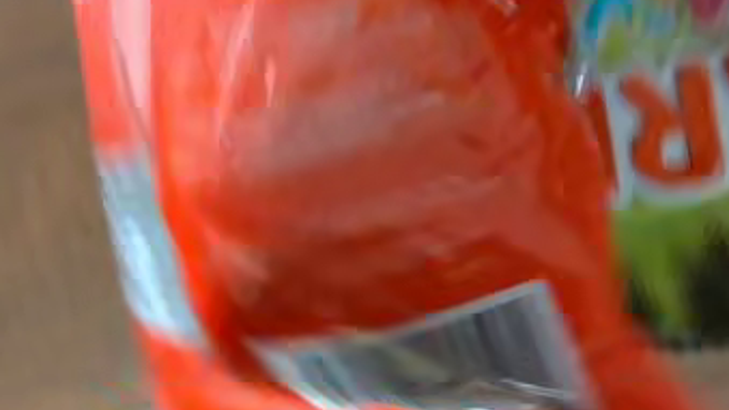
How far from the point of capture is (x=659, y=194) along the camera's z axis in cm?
11.7

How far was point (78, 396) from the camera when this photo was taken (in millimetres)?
163

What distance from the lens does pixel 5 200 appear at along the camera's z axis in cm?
16.6

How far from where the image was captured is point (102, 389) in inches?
6.34

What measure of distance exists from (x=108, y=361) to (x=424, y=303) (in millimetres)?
98

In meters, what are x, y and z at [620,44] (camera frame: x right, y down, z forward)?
(0.042, -0.026, 0.115)

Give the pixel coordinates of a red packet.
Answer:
(336, 155)

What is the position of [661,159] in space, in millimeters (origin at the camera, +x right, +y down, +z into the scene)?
(49, -7, 116)

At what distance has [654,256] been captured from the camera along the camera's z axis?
11.9 centimetres

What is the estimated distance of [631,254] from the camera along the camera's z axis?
0.394 feet

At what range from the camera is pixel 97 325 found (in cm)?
16.0

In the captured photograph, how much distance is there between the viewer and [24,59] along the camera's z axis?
162mm
